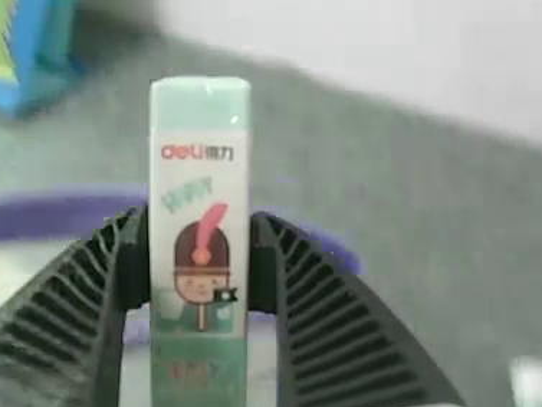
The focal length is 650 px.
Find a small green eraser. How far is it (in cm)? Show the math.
Position in the image: (199, 114)
Edges: (150, 251), (247, 251)
Size in pixels = 247 - 150 = 97 px
Actual size ~ 1.7 cm
Distance from the camera = focal length * actual size / size in pixels = 650 * 1.7 / 97 = 11.4 cm
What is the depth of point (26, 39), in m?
0.51
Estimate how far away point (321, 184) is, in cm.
44.3
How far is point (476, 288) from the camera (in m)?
0.37
